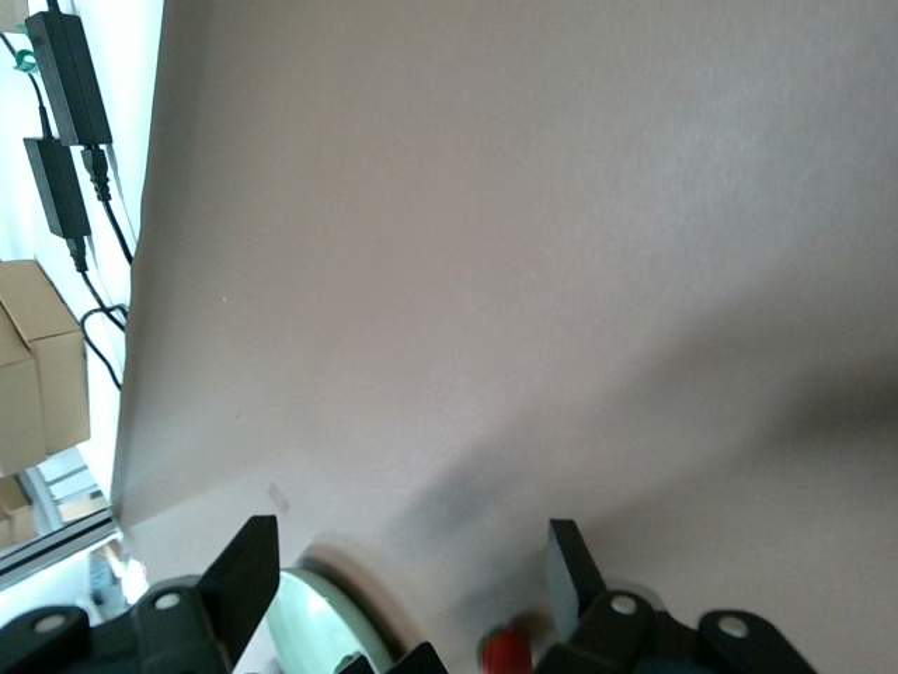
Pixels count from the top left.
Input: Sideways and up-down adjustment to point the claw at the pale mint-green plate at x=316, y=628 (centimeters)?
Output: 10.4 cm to the left, 22.2 cm down
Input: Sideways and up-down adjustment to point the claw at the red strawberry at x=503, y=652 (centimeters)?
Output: 4.1 cm to the right, 13.8 cm down
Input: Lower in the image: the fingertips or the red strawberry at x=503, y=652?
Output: the red strawberry at x=503, y=652
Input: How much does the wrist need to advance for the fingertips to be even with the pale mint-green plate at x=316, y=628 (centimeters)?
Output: about 27.7 cm
